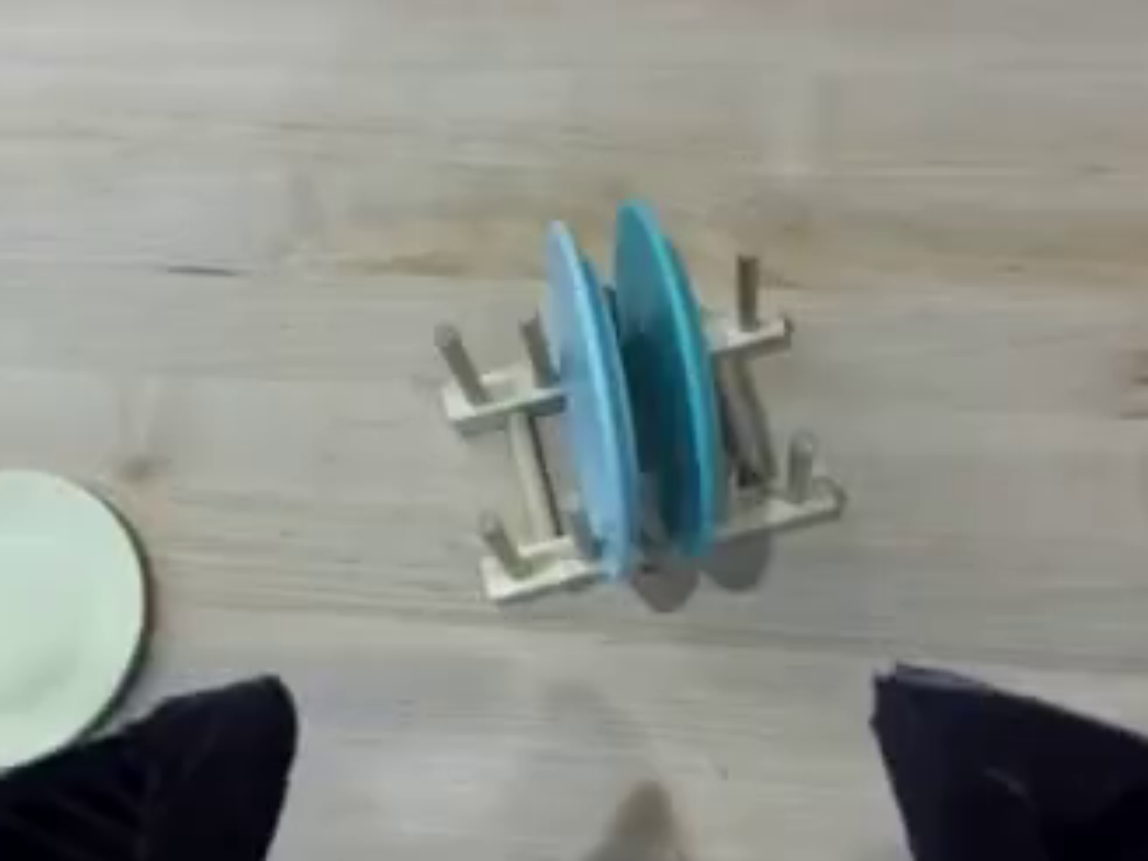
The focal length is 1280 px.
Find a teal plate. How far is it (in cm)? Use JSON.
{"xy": [656, 309], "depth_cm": 37.0}
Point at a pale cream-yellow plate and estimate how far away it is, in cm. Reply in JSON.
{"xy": [5, 596], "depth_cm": 49.1}
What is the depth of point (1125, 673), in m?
0.43
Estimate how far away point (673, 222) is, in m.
0.49
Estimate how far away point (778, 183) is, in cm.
48.6
